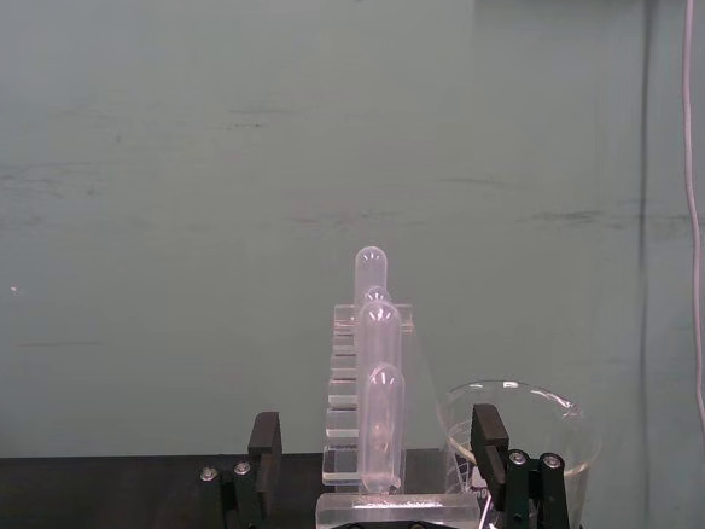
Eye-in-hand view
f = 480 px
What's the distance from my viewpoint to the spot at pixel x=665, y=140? Roughly 24.5 inches.
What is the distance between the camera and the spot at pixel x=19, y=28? Around 21.9 inches.
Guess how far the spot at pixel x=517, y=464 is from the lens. About 5.1 inches from the camera.
